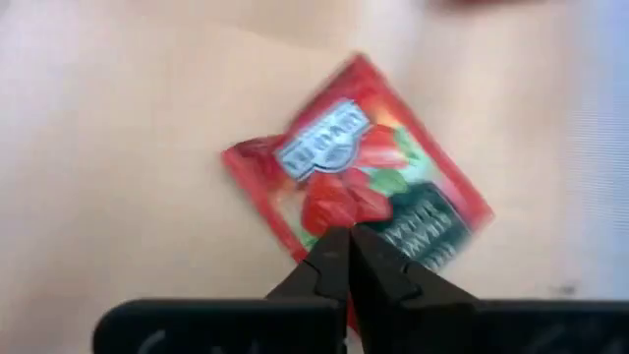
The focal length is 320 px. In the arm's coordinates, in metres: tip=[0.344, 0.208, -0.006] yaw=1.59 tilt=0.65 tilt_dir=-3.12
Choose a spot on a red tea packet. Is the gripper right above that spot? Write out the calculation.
Red tea packet: pixel (359, 176)
Where the gripper would land: (348, 231)
Offset right in the picture ≈ 0.003 m
Offset up in the picture ≈ 0.018 m
Picture right, in the arm's axes = (cos(yaw), sin(yaw)) = (cos(1.59), sin(1.59)) = (-0.019, 1.000)
Picture up, in the arm's axes = (-sin(yaw), cos(yaw)) = (-1.000, -0.019)
Move = offset right * picture right + offset up * picture up = 0.003 * (-0.019, 1.000) + 0.018 * (-1.000, -0.019) = (-0.018, 0.003) m
Target = tip + move = (0.344, 0.208) + (-0.018, 0.003) = (0.326, 0.211) m
Distance to move = sqrt((-0.018)^2 + 0.003^2) = 0.018 m
Lined up (within 0.02 m)? 0.018 < 0.02, so yes
